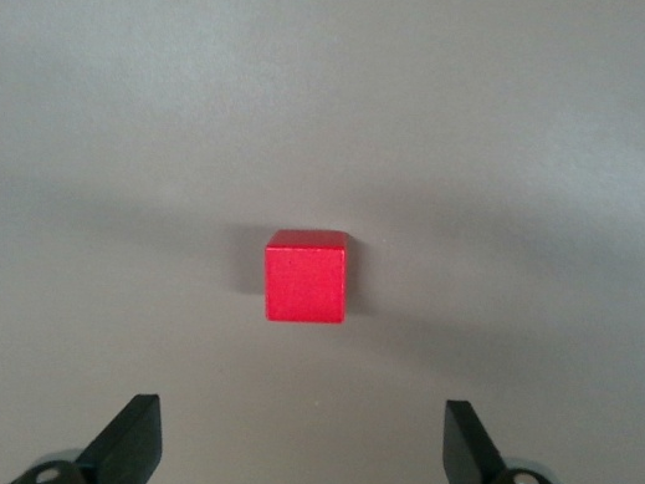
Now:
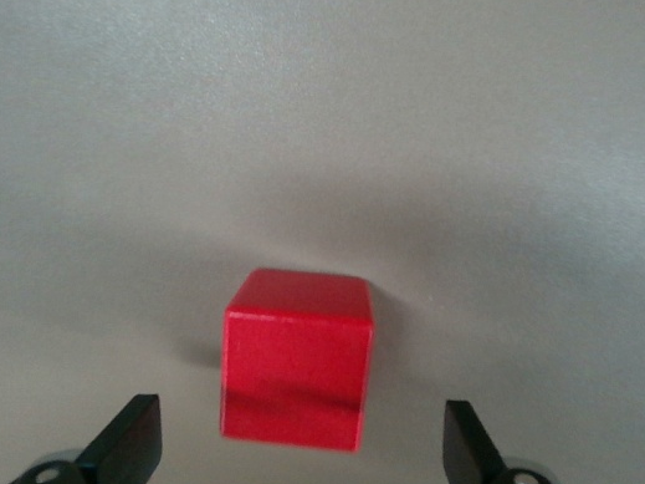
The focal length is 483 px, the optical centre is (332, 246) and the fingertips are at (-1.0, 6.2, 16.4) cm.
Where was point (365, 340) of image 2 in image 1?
[341, 257]
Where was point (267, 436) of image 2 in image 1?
[291, 316]
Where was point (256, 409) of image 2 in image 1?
[285, 300]
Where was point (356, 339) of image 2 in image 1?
[337, 257]
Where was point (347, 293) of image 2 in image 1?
[333, 238]
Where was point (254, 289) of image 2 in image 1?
[278, 237]
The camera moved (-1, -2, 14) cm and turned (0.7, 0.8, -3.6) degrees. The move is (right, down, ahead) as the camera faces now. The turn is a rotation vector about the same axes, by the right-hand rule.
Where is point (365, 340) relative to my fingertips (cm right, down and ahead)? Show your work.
Match in image 1: (341, 257)
Lens distortion: small
With the camera's turn undone = (341, 257) rotated by (-0.7, -0.8, 3.6) degrees = (333, 263)
Shift in y = 263 - 340 = -77 px
Pixels from centre = 263 - 246 = 17 px
Depth = (focal length × move down - pixels from centre × move ahead) / shift = (483 × (-2) - 17 × 14) / (-77) = (-966 - 238) / (-77) = -1204 / (-77) = 15.6 cm
Right of the camera = (x - centre x) × depth / focal length = (365 - 332) × 15.6 / 483 = 1.1 cm
Down from the camera = (y - centre y) × depth / focal length = (340 - 246) × 15.6 / 483 = 3.0 cm
Offset = (right, down, depth) - fingertips = (1.1, 3.0, 15.6) - (-1.0, 6.2, 16.4) = (2.1, -3.2, -0.8) cm
Between the fingers? no
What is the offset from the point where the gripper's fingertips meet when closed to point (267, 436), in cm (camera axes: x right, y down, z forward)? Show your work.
Match in image 1: (291, 316)
Lens distortion: small
With the camera's turn undone = (291, 316) rotated by (-0.7, -0.8, 3.6) degrees = (280, 319)
Shift in y = 319 - 436 = -117 px
Pixels from centre = 319 - 246 = 73 px
Depth = (focal length × move down - pixels from centre × move ahead) / shift = (483 × (-2) - 73 × 14) / (-117) = (-966 - 1022) / (-117) = -1988 / (-117) = 17.0 cm
Right of the camera = (x - centre x) × depth / focal length = (267 - 332) × 17.0 / 483 = -2.3 cm
Down from the camera = (y - centre y) × depth / focal length = (436 - 246) × 17.0 / 483 = 6.7 cm
Offset = (right, down, depth) - fingertips = (-2.3, 6.7, 17.0) - (-1.0, 6.2, 16.4) = (-1.3, 0.5, 0.6) cm
Between the fingers? maybe
